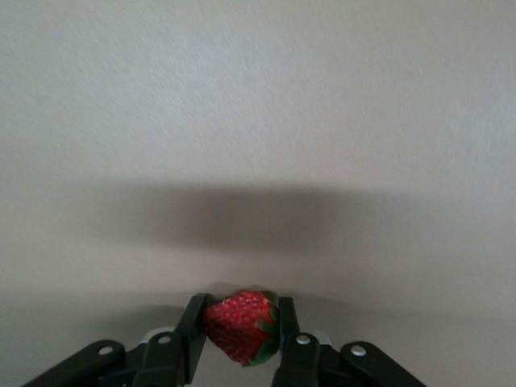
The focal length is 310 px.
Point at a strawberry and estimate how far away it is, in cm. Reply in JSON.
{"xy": [240, 324], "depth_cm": 13.7}
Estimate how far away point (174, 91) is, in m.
0.141
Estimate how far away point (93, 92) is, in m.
0.139
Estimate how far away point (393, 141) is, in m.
0.150
